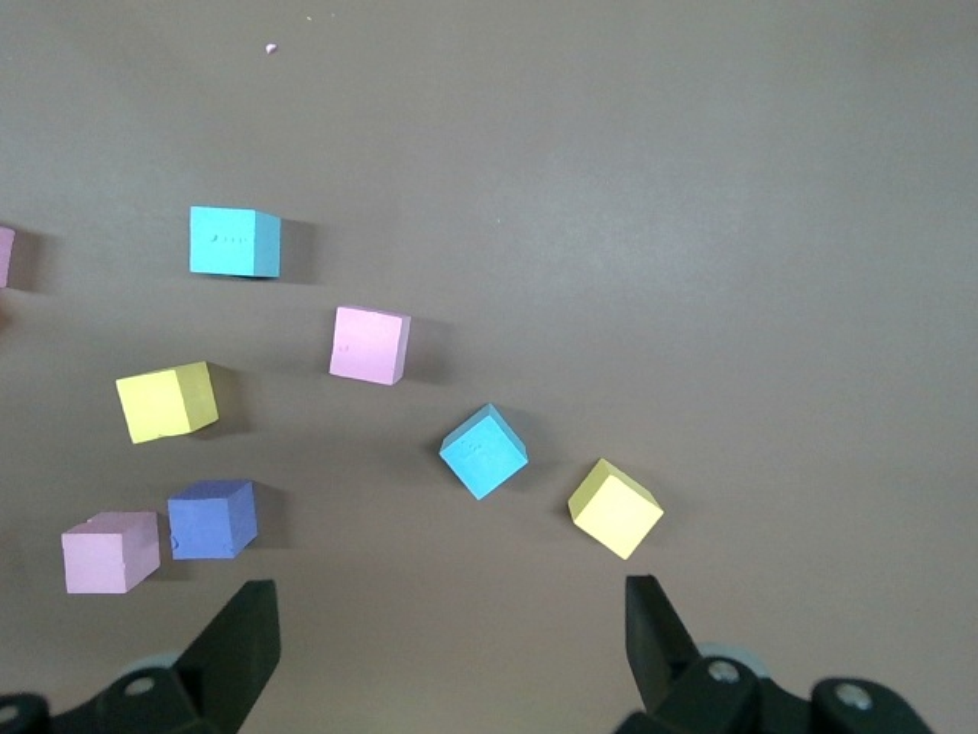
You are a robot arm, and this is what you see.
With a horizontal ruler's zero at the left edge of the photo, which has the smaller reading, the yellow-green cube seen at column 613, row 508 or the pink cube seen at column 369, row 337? The pink cube
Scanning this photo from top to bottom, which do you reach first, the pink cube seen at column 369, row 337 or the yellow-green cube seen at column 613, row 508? The pink cube
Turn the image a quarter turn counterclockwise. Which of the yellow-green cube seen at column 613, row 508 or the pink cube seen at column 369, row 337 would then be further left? The pink cube
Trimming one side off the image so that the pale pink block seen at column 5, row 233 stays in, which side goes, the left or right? Right
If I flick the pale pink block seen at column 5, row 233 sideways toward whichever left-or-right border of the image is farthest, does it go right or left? Right
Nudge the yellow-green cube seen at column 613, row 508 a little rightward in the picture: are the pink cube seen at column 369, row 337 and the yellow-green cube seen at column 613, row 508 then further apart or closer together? Further apart
